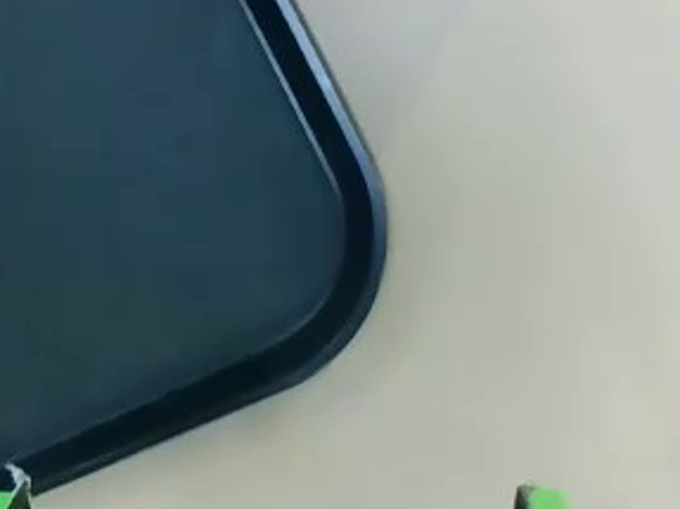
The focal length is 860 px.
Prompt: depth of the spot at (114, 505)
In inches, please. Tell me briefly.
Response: It's about 12.3 inches away.

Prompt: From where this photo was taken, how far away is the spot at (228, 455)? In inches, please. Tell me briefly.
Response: Maybe 12.0 inches.

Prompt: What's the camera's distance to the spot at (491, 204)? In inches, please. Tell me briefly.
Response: That's 11.3 inches.

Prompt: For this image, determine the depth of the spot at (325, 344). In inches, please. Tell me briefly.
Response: Maybe 11.2 inches.

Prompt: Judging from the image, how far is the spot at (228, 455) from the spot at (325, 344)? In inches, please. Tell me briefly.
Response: Close to 2.4 inches.

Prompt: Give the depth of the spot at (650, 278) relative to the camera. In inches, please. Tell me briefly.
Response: Roughly 11.4 inches from the viewpoint.

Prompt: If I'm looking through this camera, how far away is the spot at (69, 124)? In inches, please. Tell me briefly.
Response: Roughly 11.2 inches.

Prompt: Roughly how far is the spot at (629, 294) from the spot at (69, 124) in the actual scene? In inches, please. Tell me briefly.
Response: The distance is about 8.0 inches.

